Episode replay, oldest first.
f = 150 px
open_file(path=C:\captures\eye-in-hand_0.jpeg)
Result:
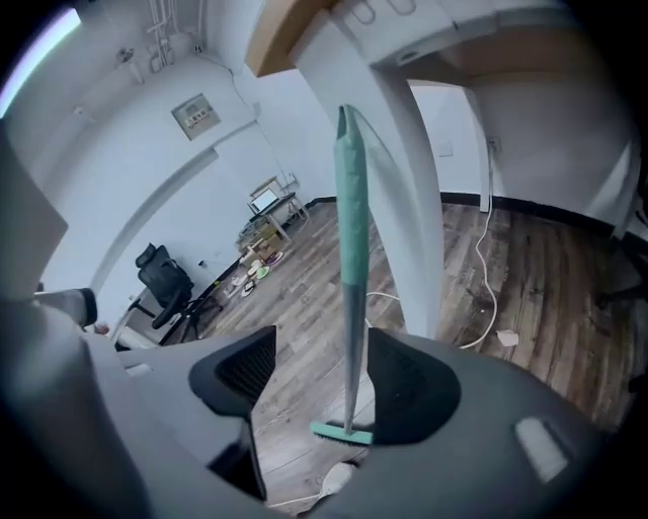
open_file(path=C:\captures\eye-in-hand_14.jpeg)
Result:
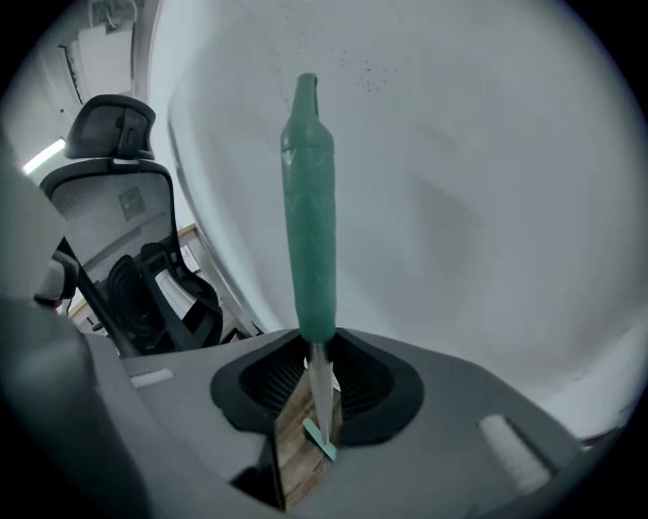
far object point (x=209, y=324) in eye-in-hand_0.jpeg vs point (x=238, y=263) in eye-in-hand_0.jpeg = point (x=238, y=263) in eye-in-hand_0.jpeg
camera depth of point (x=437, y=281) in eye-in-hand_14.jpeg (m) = 0.1
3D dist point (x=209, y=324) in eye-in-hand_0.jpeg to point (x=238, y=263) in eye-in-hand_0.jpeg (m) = 1.0
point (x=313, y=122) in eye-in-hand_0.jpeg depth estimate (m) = 1.1
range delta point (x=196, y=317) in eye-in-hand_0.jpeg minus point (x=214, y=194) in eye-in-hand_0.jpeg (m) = -0.3
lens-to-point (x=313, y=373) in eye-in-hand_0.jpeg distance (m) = 0.6
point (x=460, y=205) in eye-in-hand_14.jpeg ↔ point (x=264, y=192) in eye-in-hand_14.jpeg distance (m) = 0.2
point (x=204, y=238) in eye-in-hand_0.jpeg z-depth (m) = 1.7
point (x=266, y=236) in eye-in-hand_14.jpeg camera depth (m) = 0.2
